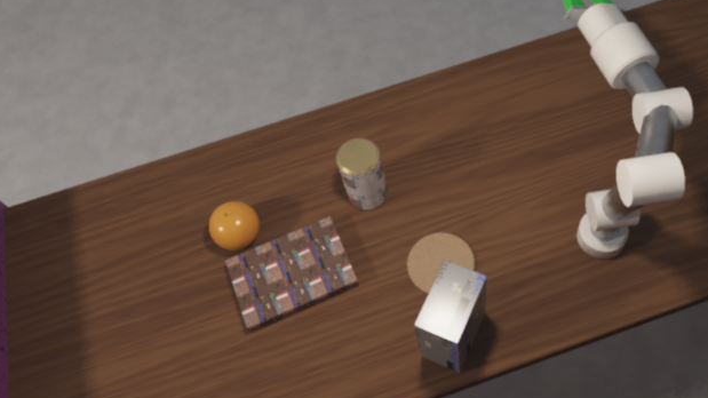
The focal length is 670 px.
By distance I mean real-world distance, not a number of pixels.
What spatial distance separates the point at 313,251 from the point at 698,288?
1.921ft

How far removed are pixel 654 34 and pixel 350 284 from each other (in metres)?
0.725

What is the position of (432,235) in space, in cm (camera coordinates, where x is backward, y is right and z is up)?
(-106.0, 12.6, -5.8)

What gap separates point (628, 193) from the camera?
0.752 metres

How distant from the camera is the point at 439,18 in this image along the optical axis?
2325 millimetres

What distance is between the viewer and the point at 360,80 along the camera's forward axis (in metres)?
2.245

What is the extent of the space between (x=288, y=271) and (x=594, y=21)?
0.586 metres

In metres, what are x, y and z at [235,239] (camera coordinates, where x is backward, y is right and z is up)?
(-1.057, -0.183, -0.063)

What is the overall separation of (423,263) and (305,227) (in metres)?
0.198

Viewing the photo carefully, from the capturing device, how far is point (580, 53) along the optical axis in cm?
119.1

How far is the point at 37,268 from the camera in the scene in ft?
3.775

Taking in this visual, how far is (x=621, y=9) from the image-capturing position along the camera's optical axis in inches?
37.86

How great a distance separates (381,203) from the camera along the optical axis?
109.8 centimetres

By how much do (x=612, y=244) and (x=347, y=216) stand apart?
1.382 ft

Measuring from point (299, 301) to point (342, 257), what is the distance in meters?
0.093

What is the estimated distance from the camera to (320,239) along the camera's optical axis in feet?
3.498

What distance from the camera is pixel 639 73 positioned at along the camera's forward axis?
87.2 cm

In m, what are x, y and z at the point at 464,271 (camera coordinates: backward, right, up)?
(-0.870, 0.146, -0.096)
